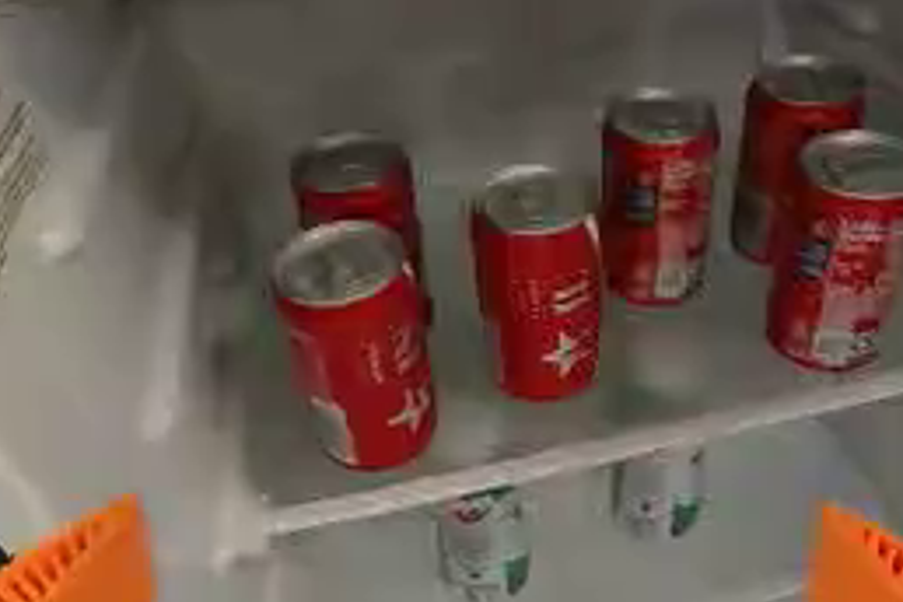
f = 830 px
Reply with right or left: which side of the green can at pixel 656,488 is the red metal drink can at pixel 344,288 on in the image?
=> Left.
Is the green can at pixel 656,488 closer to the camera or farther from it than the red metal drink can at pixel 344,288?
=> Farther.
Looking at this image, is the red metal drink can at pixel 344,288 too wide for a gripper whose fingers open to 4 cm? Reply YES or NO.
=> YES.
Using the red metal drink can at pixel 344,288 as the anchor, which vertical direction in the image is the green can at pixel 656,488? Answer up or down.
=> Down.
